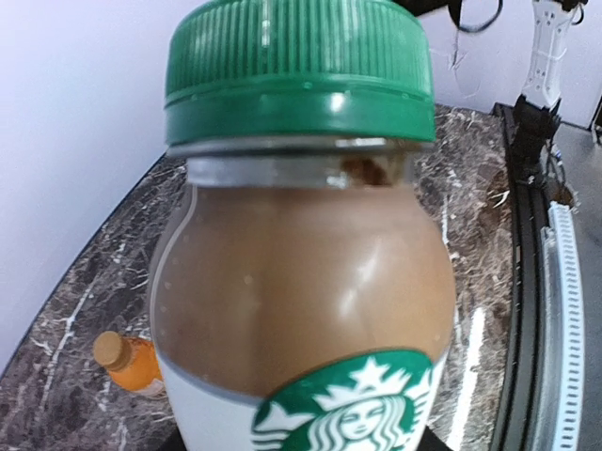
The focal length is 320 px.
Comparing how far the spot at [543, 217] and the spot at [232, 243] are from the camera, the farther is the spot at [543, 217].
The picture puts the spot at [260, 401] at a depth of 5.8 cm.
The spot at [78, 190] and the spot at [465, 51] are 89.4 cm apart.
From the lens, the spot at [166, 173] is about 63.6 cm away.
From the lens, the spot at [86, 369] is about 37.3 cm away.
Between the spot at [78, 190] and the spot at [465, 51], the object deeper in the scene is the spot at [465, 51].
